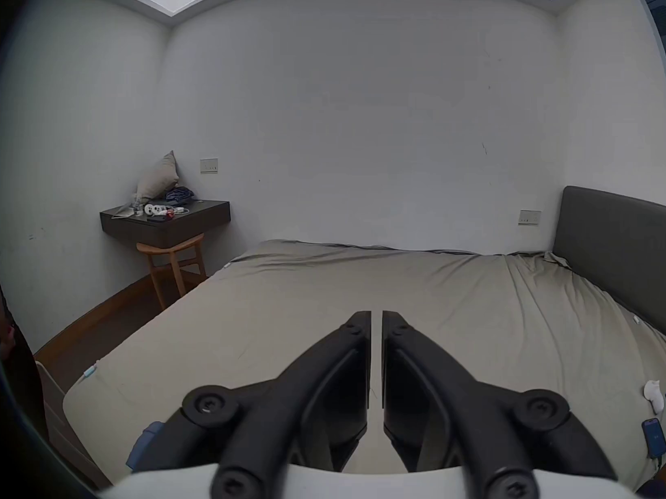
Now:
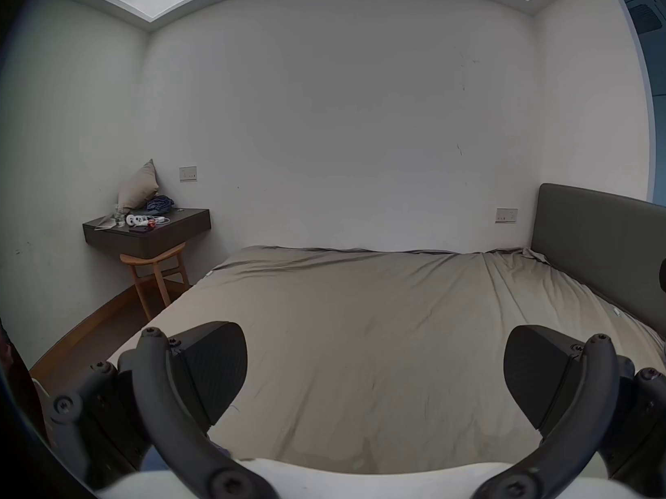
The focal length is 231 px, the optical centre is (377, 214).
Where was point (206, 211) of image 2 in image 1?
[226, 204]
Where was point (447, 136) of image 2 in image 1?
[472, 134]
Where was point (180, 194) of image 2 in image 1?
[200, 186]
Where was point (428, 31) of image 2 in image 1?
[453, 28]
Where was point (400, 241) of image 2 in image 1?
[422, 240]
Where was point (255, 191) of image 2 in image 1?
[276, 184]
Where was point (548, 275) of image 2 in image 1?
[570, 280]
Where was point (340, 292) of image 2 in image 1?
[360, 289]
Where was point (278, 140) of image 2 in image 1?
[301, 134]
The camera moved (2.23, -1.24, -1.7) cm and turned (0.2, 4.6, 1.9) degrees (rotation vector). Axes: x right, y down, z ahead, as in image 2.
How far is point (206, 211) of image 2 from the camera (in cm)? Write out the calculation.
Match in image 1: (226, 204)
Lens distortion: too large to triangulate
Depth ~ 125.6 cm
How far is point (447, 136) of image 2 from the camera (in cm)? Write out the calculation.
Match in image 1: (472, 134)
Lens distortion: too large to triangulate
Depth ~ 127.8 cm
